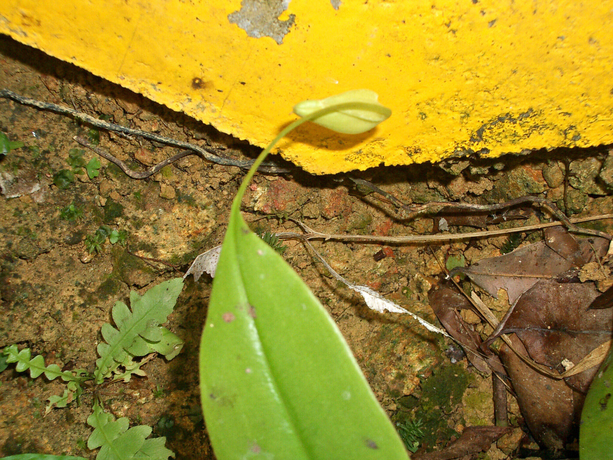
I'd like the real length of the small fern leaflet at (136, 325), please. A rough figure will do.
It comes to about 5 cm.
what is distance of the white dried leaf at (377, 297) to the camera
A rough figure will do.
18 cm or so.
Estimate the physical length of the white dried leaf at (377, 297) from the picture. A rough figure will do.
7 cm, roughly.
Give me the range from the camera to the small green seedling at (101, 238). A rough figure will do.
About 17 cm.
